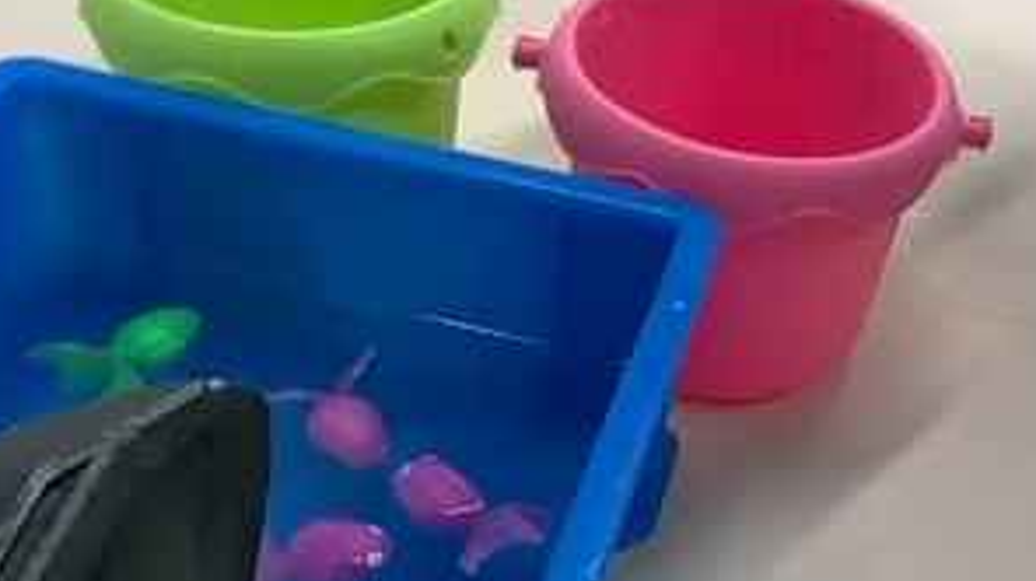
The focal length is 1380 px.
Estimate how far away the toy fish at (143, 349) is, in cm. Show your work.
Actual span ≈ 3.6 cm
Edge pixels: (61, 375), (195, 334)
Span in the image = √((195 - 61)² + (375 - 334)²) = 140 px
Depth = focal length · actual span / span in the image = 1380 · 3.6 / 140 = 35.5 cm
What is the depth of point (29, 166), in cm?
36.3
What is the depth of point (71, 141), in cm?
36.5
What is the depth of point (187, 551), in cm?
8.3
